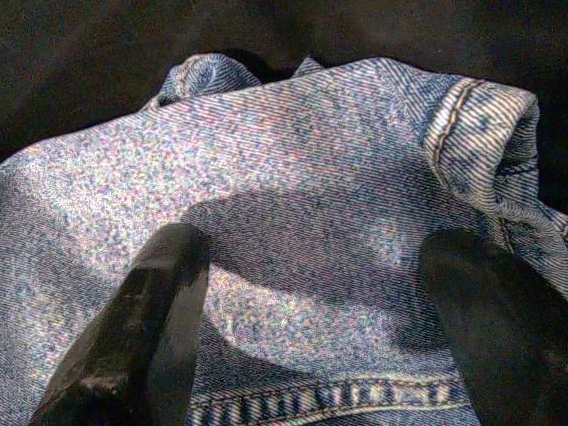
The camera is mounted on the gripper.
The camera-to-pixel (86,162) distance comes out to 4.4 in.
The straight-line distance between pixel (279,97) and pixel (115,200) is 2.1 in.
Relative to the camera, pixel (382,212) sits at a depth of 4.1 in.
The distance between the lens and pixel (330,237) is 4.1 in.
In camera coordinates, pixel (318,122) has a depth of 4.0 in.
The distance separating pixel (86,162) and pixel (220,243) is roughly 1.7 in.
